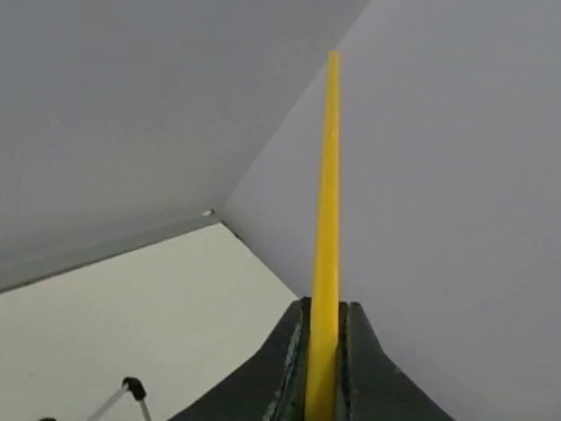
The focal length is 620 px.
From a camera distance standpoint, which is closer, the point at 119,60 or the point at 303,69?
the point at 119,60

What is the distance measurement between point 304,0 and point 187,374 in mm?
448

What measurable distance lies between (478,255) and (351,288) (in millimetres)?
208

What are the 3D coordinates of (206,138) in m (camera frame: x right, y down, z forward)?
(-0.093, -0.092, 0.815)

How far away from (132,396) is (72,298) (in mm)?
135

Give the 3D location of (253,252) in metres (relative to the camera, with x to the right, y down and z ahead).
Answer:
(-0.043, 0.070, 1.028)

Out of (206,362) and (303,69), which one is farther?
(303,69)

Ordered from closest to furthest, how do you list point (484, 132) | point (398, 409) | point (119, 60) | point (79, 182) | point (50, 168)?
point (398, 409) < point (119, 60) < point (50, 168) < point (79, 182) < point (484, 132)

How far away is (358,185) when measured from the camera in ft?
3.057

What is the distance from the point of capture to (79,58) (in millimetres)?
523

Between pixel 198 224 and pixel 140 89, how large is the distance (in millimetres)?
387

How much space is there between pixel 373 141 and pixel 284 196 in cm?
17.4

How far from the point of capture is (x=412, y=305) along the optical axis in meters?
0.921

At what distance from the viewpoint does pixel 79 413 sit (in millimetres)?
584

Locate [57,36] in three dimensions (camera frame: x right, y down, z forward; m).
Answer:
(-0.164, -0.129, 0.486)

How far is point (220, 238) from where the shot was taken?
38.14 inches

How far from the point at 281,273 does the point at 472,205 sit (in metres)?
0.330

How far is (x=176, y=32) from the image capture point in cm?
58.9

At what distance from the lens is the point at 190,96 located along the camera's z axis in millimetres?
703

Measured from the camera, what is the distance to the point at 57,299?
681mm

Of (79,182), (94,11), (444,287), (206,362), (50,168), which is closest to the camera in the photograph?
(94,11)

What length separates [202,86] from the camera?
2.322 ft

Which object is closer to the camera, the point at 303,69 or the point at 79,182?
the point at 79,182
